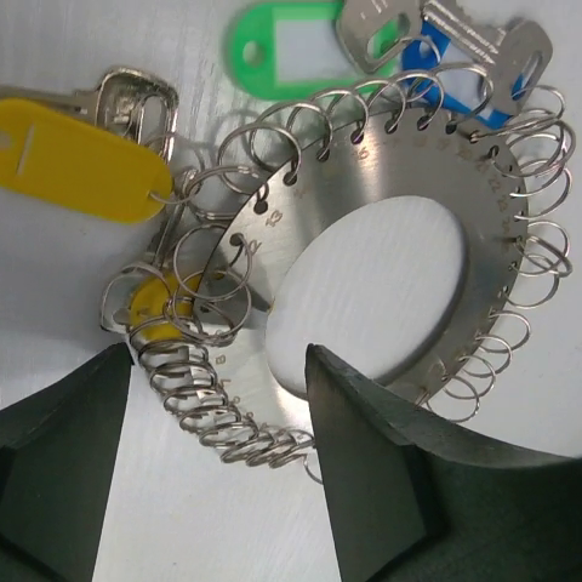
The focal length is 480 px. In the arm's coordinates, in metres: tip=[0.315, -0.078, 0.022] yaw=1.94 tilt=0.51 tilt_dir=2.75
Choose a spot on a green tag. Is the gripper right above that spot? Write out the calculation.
Green tag: pixel (251, 41)
Going straight down, the gripper lands at: (208, 341)
Gap right in the picture ≈ 0.012 m
Gap up in the picture ≈ 0.086 m
Picture right, in the arm's axes = (cos(yaw), sin(yaw)) = (cos(1.94), sin(1.94)) = (-0.361, 0.933)
Picture up, in the arm's axes = (-sin(yaw), cos(yaw)) = (-0.933, -0.361)
Move = gap right × picture right + gap up × picture up = 0.012 × (-0.361, 0.933) + 0.086 × (-0.933, -0.361) = (-0.085, -0.020) m
Target = tip + move = (0.315, -0.078) + (-0.085, -0.020) = (0.230, -0.098) m
Length of the move = √((-0.085)² + (-0.020)²) = 0.087 m
Lined up (within 0.02 m)? 0.087 ≥ 0.02, so no
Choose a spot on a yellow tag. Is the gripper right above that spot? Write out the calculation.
Yellow tag: pixel (33, 150)
Going straight down, the gripper lands at: (208, 341)
Gap right in the picture ≈ -0.042 m
Gap up in the picture ≈ 0.066 m
Picture right, in the arm's axes = (cos(yaw), sin(yaw)) = (cos(1.94), sin(1.94)) = (-0.361, 0.933)
Picture up, in the arm's axes = (-sin(yaw), cos(yaw)) = (-0.933, -0.361)
Move = gap right × picture right + gap up × picture up = -0.042 × (-0.361, 0.933) + 0.066 × (-0.933, -0.361) = (-0.046, -0.063) m
Target = tip + move = (0.315, -0.078) + (-0.046, -0.063) = (0.269, -0.141) m
Length of the move = √((-0.046)² + (-0.063)²) = 0.078 m
Lined up (within 0.02 m)? 0.078 ≥ 0.02, so no
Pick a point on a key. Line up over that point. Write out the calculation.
Key: pixel (507, 51)
Going straight down, the gripper lands at: (208, 341)
Gap right in the picture ≈ 0.095 m
Gap up in the picture ≈ 0.083 m
Picture right, in the arm's axes = (cos(yaw), sin(yaw)) = (cos(1.94), sin(1.94)) = (-0.361, 0.933)
Picture up, in the arm's axes = (-sin(yaw), cos(yaw)) = (-0.933, -0.361)
Move = gap right × picture right + gap up × picture up = 0.095 × (-0.361, 0.933) + 0.083 × (-0.933, -0.361) = (-0.112, 0.059) m
Target = tip + move = (0.315, -0.078) + (-0.112, 0.059) = (0.203, -0.019) m
Length of the move = √((-0.112)² + 0.059²) = 0.127 m
Lined up to begin with (within 0.02 m)? 0.127 ≥ 0.02, so no
